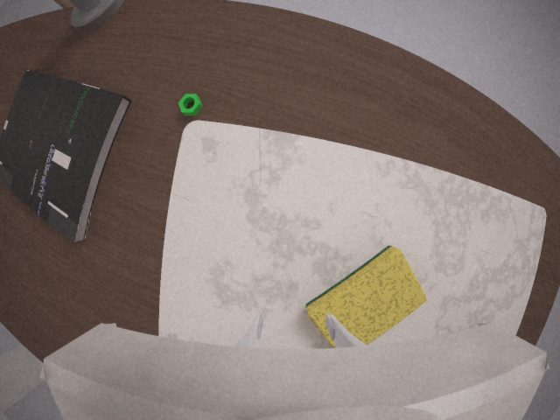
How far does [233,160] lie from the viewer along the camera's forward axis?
0.230m

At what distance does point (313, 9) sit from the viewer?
1110 millimetres

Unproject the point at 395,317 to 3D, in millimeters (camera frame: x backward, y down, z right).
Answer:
(-210, 100, 108)

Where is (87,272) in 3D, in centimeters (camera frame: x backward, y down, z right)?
(-23.8, 7.4, -22.7)

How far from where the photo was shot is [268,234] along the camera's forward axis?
9.15 inches

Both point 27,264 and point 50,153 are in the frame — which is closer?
point 50,153

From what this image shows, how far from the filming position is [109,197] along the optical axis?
0.234 m

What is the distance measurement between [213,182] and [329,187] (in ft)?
0.350

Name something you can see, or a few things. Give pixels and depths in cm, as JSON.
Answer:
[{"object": "sponge", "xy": [370, 297], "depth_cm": 20.9}, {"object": "book", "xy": [59, 148], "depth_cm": 21.5}, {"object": "nut", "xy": [186, 101], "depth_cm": 22.4}]

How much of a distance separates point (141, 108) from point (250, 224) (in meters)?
0.169

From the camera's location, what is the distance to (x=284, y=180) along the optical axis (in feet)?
0.756

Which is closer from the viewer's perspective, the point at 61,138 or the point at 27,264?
the point at 61,138

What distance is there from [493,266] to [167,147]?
39.0 centimetres

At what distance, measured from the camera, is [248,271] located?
0.234 m

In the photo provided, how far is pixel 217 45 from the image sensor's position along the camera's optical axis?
226 mm

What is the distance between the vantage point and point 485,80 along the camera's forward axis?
1.108 m

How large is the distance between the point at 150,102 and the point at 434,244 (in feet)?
1.082
